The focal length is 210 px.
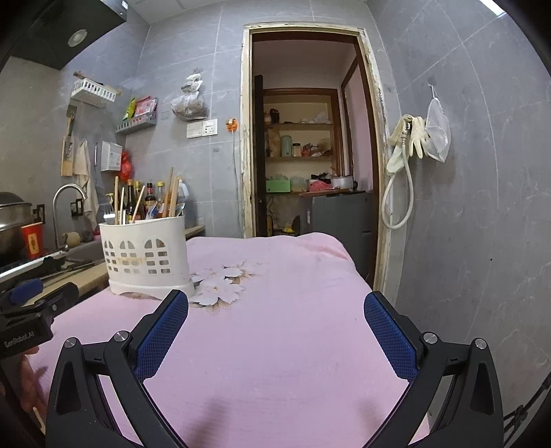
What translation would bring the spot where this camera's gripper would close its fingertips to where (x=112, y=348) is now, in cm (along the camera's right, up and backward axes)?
(-6.2, -0.8, 7.6)

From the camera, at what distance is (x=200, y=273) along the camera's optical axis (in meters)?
0.41

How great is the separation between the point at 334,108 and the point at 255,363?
8.136 ft

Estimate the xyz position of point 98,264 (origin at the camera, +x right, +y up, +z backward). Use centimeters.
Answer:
(-48.0, -9.5, -42.8)

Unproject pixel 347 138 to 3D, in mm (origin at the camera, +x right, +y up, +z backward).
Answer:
(779, 960, -1979)

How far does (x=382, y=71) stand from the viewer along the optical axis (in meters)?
0.84

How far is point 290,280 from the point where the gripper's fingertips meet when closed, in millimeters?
248

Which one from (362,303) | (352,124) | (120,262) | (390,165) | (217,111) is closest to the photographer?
(362,303)

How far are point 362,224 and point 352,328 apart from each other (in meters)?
1.30

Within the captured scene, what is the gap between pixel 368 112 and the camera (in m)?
1.01

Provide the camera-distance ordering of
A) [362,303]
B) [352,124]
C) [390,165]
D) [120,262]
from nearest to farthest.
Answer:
1. [362,303]
2. [120,262]
3. [390,165]
4. [352,124]

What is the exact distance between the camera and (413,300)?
2.858ft

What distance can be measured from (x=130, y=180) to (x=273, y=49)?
1.80 metres

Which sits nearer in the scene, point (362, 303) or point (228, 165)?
point (362, 303)

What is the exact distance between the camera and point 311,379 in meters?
0.15

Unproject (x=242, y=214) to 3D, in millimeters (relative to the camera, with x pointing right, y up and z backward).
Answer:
(-150, 77, -1043)

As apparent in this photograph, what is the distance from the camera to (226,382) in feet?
0.49

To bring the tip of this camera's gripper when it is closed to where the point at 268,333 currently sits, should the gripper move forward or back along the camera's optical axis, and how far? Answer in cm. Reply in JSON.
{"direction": "forward", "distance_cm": 9.6}

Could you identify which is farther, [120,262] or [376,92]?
[376,92]

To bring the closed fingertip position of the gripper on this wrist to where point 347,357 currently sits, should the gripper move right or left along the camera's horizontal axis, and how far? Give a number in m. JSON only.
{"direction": "right", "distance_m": 0.072}

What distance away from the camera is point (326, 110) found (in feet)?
7.09

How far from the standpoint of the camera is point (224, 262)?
480mm

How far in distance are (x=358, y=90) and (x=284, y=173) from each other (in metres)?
1.21

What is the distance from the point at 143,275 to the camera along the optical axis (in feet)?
0.95

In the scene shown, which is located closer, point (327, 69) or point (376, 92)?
point (376, 92)

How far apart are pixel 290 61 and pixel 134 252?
94.27 inches

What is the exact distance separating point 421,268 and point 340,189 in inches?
30.85
